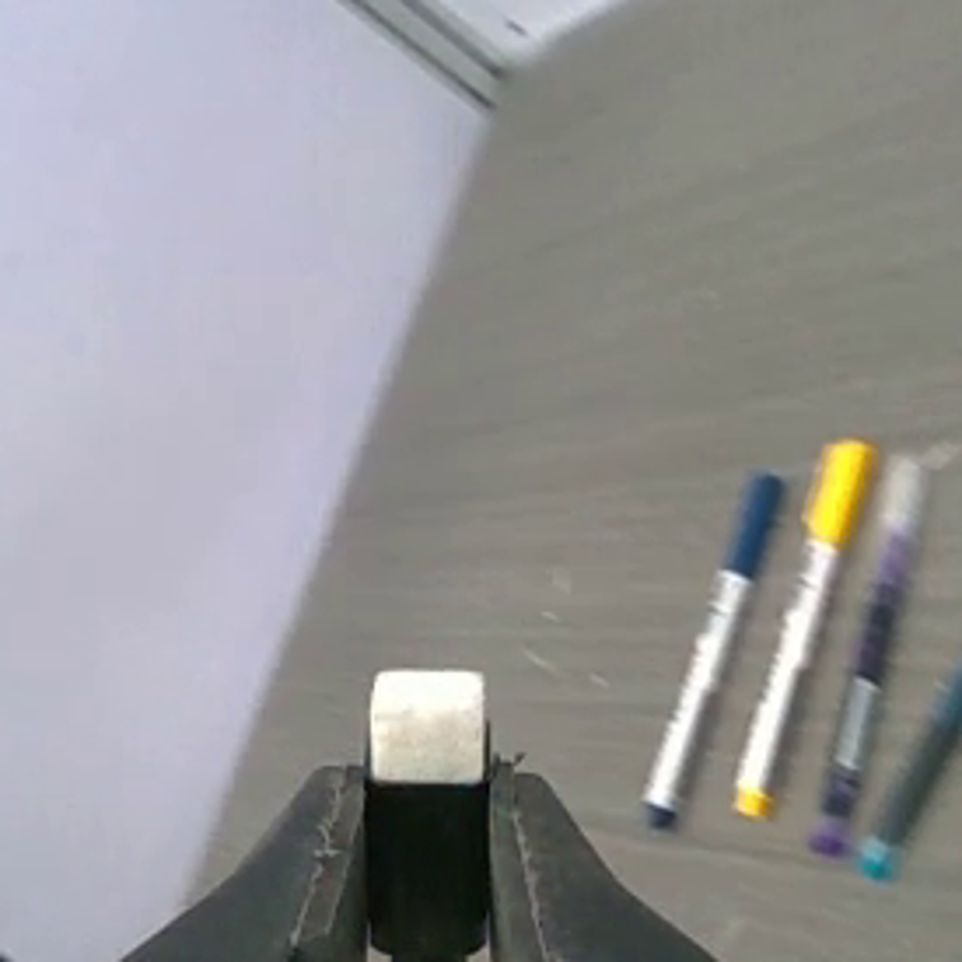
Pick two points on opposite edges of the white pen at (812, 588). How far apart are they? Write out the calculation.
Real size ~ 14.0 cm
Edge pixels: (750, 816), (852, 442)
Size in the image = sqrt((852 - 750)**2 + (816 - 442)**2) = 388 px
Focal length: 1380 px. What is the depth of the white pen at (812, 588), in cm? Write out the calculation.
Distance from the camera = focal length * real size / size in the image = 1380 * 14.0 / 388 = 49.8 cm
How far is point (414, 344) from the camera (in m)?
0.838
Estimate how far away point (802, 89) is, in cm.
62.5
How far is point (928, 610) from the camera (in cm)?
44.6
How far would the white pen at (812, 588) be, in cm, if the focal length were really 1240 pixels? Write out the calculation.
Distance from the camera = focal length * real size / size in the image = 1240 * 14.0 / 388 = 44.7 cm
